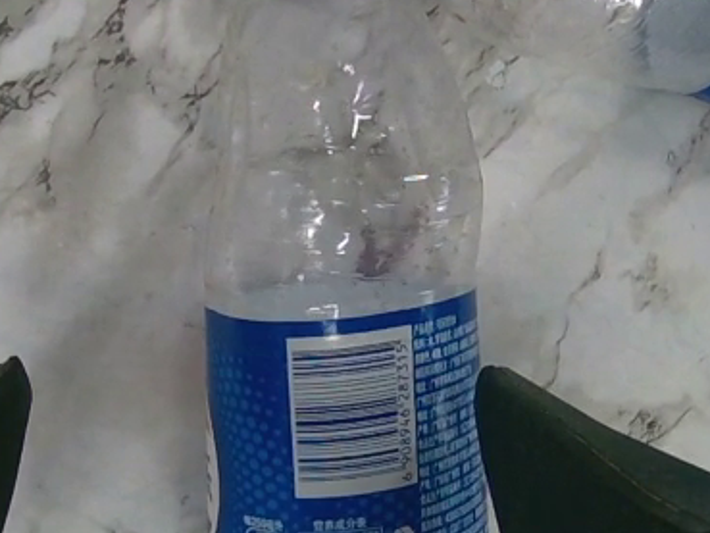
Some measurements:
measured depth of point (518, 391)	13.0 cm
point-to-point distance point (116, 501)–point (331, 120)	11.2 cm
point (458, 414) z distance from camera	16.0 cm
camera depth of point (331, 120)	16.0 cm
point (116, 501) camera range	19.0 cm
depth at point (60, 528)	18.7 cm
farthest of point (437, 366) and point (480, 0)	point (480, 0)
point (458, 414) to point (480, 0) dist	10.8 cm
